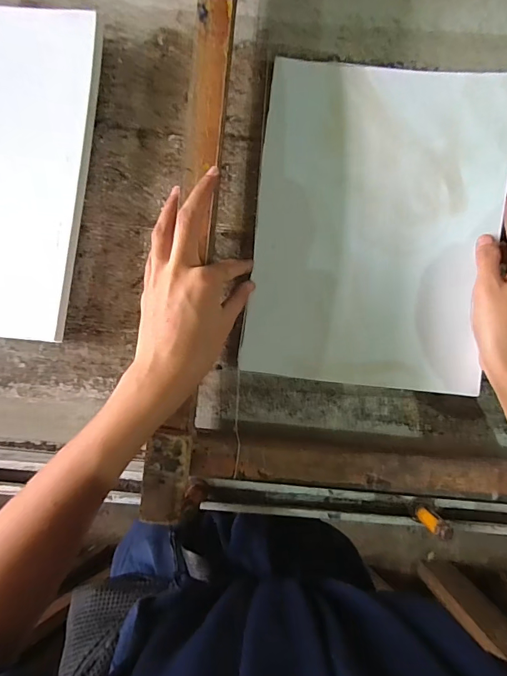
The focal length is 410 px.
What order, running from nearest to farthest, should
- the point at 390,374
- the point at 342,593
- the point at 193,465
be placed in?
the point at 342,593 < the point at 193,465 < the point at 390,374

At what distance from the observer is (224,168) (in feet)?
1.215

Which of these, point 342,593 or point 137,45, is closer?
point 342,593

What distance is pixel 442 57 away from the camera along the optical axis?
1.244ft

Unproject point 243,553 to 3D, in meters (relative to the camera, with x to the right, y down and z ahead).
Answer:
(-0.008, 0.208, 0.380)

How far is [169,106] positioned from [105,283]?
0.541 ft

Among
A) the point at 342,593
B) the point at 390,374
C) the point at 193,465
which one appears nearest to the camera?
the point at 342,593

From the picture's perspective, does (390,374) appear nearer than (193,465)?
No

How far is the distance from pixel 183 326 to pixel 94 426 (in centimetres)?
9.0

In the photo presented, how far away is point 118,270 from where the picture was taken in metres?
0.366

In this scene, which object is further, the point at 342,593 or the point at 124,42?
the point at 124,42

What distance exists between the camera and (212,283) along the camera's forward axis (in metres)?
0.294

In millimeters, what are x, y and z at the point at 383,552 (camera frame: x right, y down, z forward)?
(414, 686, 1254)

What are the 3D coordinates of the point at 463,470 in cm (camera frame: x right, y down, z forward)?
(17.1, 11.0, 32.4)

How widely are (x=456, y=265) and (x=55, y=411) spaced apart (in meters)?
0.372

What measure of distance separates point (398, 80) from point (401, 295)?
17.9 centimetres

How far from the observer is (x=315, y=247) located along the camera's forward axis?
1.179ft

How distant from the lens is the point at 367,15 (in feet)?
1.237

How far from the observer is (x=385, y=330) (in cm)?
35.6

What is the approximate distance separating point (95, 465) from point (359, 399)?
229mm

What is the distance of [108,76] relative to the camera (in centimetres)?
36.9

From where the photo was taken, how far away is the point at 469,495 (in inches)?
12.71

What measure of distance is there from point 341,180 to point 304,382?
18.0 centimetres
